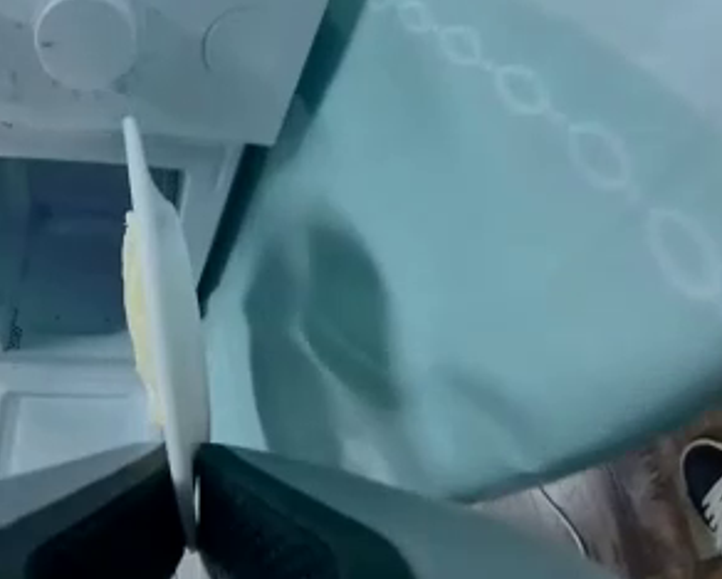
> Could you estimate how far the surface at column 480, row 387 is from the camera?
11.3 centimeters.
> What distance is the surface at column 223, row 122 from the camera at?
15.5 centimeters.
> The surface at column 174, row 60 and the surface at column 339, row 308: which of them is farther from the lens?
The surface at column 339, row 308.
> What's the range from the camera to the surface at column 458, row 152?
11.8 centimeters.
> distance camera the surface at column 446, row 120
12.0 centimeters.
